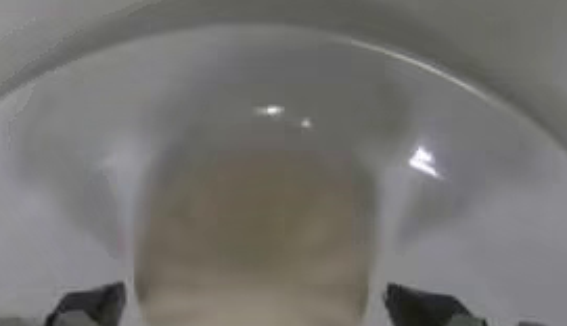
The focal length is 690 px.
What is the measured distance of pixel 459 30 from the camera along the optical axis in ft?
0.867

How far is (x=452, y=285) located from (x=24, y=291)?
152 millimetres

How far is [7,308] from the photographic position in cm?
23.1

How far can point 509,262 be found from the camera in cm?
25.4

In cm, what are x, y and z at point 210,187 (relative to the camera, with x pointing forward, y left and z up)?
(23.9, 2.6, -0.8)

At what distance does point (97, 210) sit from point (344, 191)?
0.087 meters

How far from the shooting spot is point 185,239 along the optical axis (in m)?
0.241

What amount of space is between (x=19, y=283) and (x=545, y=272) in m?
0.185

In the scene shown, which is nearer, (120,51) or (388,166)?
(120,51)

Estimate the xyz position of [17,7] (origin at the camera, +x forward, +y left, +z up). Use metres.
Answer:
(0.241, 0.097, 0.057)

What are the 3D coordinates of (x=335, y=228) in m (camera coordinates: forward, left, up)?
(0.248, -0.018, -0.023)

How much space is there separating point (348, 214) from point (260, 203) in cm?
3.2

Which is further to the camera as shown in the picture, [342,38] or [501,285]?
[501,285]

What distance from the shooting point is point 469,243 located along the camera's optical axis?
25.3cm

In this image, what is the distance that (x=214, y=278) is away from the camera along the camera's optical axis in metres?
0.243

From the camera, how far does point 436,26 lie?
0.263 meters

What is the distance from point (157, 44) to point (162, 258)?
7.5 cm

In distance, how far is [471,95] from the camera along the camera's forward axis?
241 millimetres

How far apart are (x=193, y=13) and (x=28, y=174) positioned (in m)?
0.083

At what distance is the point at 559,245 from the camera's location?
251 millimetres
